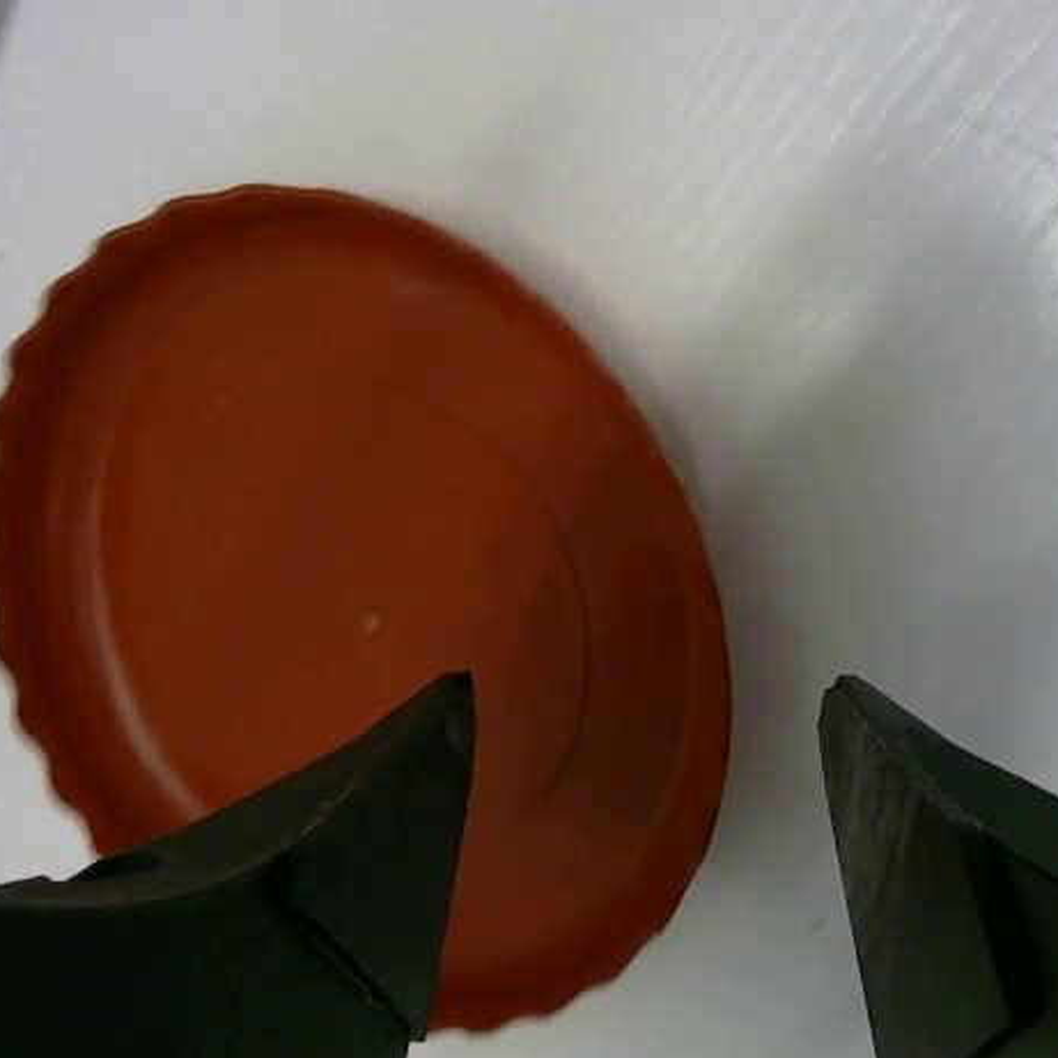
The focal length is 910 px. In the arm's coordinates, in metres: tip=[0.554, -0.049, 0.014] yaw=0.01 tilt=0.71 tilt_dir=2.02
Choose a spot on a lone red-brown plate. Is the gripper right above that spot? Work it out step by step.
Lone red-brown plate: pixel (349, 574)
Spot straight below the gripper: (685, 655)
Offset right in the image: about -0.076 m
Offset up in the image: about 0.009 m
Image right, in the arm's axes = (cos(yaw), sin(yaw)) = (cos(0.01), sin(0.01)) = (1.000, 0.010)
Image up, in the arm's axes = (-sin(yaw), cos(yaw)) = (-0.010, 1.000)
Move = offset right * image right + offset up * image up = -0.076 * (1.000, 0.010) + 0.009 * (-0.010, 1.000) = (-0.076, 0.008) m
Target = tip + move = (0.554, -0.049) + (-0.076, 0.008) = (0.478, -0.041) m
Distance to move = sqrt((-0.076)^2 + 0.008^2) = 0.076 m
Lined up (within 0.02 m)? 0.076 >= 0.02, so no
